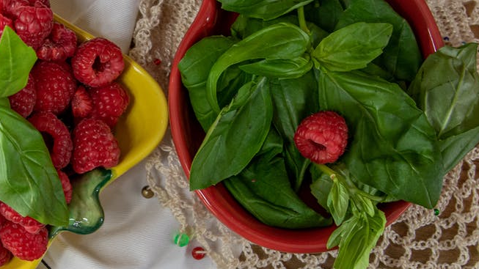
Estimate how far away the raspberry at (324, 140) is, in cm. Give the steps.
Endpoints: (293, 137), (349, 137)
Actual span ~ 2.1 cm
Span in pixels = 349 - 293 = 56 px
Focal length ~ 1050 px
Depth = focal length * actual span / span in pixels = 1050 * 2.1 / 56 = 39.4 cm
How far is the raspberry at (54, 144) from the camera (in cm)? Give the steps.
Endpoints: (37, 113), (67, 166)
Actual span ~ 2.4 cm
Span in pixels = sqrt((67 - 37)**2 + (166 - 113)**2) = 61 px
Depth = focal length * actual span / span in pixels = 1050 * 2.4 / 61 = 41.3 cm
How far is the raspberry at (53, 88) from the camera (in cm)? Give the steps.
Endpoints: (53, 62), (53, 114)
Actual span ~ 2.1 cm
Span in pixels = 114 - 62 = 52 px
Depth = focal length * actual span / span in pixels = 1050 * 2.1 / 52 = 42.4 cm
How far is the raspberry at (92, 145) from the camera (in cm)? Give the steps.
Endpoints: (89, 117), (89, 171)
Actual span ~ 2.2 cm
Span in pixels = 171 - 117 = 54 px
Depth = focal length * actual span / span in pixels = 1050 * 2.2 / 54 = 42.8 cm
